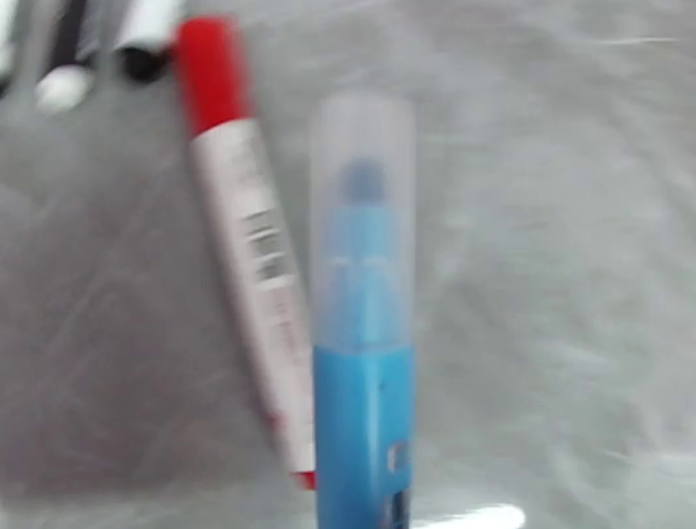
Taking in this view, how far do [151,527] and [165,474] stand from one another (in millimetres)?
18

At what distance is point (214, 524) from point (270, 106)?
5.15 inches

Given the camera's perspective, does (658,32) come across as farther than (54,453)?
Yes

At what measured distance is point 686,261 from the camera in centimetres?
21.1

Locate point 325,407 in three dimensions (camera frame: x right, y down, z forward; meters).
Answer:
(-0.003, 0.020, 0.075)

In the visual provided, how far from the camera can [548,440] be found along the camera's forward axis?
182 millimetres

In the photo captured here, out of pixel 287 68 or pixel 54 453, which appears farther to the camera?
pixel 287 68

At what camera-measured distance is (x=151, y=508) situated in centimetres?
14.5

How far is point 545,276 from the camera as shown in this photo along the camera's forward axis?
0.19 m

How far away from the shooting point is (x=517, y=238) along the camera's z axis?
0.613 ft

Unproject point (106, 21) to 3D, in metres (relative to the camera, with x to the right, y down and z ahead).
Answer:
(-0.082, -0.083, 0.158)

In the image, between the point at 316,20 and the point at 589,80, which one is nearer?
the point at 316,20

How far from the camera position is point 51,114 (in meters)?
0.15

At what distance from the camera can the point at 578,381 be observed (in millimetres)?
188

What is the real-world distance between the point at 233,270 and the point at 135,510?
7.9 centimetres

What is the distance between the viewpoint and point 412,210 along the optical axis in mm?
177

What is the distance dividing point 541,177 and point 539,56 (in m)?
0.05

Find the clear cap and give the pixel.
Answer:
[361,170]
